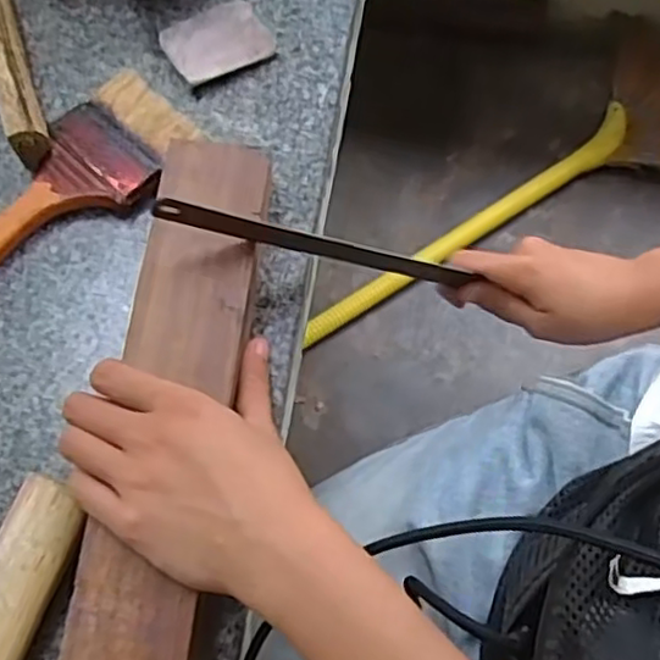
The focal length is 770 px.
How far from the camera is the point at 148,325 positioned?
15.10 inches

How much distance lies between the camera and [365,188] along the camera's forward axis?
1.165 metres

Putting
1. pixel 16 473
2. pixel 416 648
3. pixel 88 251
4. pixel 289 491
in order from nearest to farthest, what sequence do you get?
pixel 416 648
pixel 289 491
pixel 16 473
pixel 88 251

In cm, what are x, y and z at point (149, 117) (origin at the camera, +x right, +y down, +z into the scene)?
(-10.4, -12.1, 44.9)

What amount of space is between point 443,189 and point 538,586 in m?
0.917

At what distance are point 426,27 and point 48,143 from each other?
896 mm

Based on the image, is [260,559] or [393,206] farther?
[393,206]

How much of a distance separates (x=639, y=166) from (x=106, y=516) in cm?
105.7

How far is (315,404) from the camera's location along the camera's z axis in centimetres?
102.4

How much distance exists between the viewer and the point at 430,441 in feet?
1.532

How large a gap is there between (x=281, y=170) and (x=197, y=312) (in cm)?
11.5

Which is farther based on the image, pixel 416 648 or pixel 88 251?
pixel 88 251

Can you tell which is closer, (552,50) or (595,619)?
(595,619)

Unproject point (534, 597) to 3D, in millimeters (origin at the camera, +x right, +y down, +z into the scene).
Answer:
(89, 116, 327)

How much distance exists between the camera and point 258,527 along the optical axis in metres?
0.311

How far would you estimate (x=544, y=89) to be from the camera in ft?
3.926

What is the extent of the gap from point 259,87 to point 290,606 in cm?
31.1

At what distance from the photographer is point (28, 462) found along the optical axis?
0.385 meters

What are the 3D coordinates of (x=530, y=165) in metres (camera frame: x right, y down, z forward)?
(0.305, -0.250, 1.193)

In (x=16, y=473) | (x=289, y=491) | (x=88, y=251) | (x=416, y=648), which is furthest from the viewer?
(x=88, y=251)

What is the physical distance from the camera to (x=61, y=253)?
16.88 inches

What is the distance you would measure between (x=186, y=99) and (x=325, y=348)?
23.74 inches

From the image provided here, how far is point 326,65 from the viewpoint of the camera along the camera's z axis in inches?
18.92
